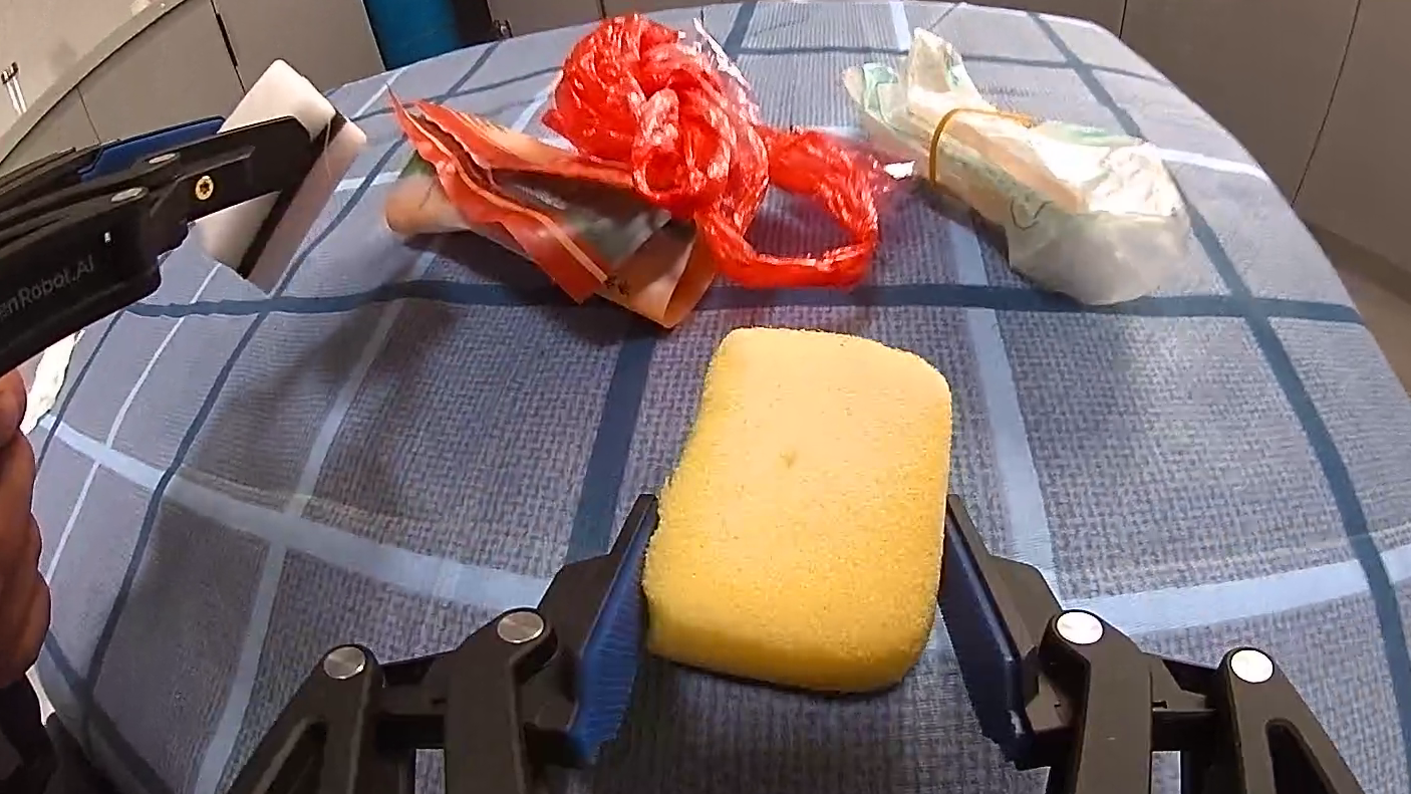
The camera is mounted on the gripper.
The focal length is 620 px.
In this photo, the way the cloth near (376, 456) must go, left or right, to reach the red plastic bag near (638, 97) is right.
The horizontal direction the cloth near (376, 456) must move in the image to reach the yellow sponge is right.
the cloth near (376, 456) is the destination; in depth from the camera, the yellow sponge goes farther
the yellow sponge is the destination; in depth from the camera, the red plastic bag near (638, 97) goes closer
In this shot, the vertical image direction of the red plastic bag near (638, 97) with respect to the cloth near (376, 456) is up.
the on-screen vertical direction for getting the red plastic bag near (638, 97) to the yellow sponge is down
